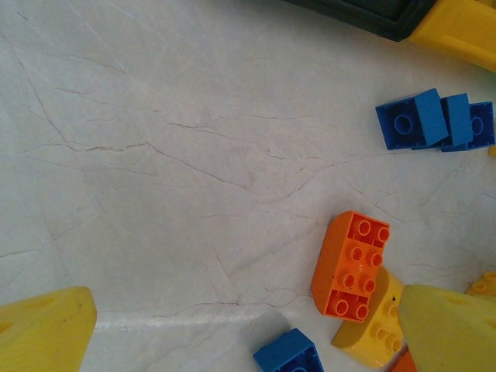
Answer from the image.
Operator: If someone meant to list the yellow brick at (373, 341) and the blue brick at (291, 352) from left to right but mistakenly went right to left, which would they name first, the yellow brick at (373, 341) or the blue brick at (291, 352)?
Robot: the yellow brick
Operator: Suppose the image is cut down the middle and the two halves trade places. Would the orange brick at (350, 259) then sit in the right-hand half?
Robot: no
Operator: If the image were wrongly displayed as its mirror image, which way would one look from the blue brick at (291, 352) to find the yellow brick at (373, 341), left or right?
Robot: left
